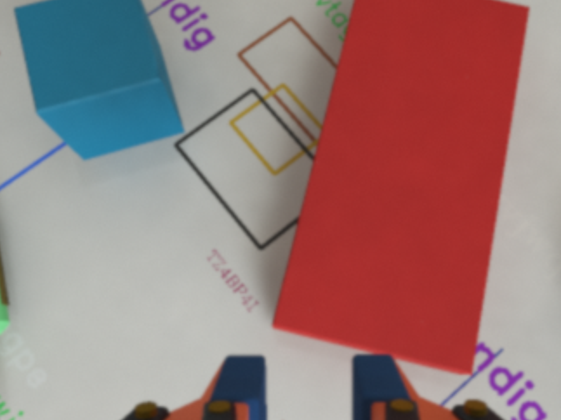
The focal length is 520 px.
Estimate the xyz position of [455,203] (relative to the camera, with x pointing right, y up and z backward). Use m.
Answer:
(0.074, 0.002, -0.215)

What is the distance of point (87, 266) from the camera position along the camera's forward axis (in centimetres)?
23.1

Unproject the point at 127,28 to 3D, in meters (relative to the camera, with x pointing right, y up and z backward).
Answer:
(-0.059, 0.070, -0.209)

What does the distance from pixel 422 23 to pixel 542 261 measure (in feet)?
0.397

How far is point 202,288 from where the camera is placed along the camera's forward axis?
227 millimetres

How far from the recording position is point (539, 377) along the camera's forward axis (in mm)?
213

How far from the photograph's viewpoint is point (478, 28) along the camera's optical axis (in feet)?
0.782

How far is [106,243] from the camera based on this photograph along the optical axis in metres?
0.234

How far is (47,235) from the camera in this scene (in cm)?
23.6

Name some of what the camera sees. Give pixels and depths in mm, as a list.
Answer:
- block (98, 70): 204 mm
- box (407, 176): 219 mm

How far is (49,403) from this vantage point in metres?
0.215

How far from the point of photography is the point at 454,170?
8.62 inches
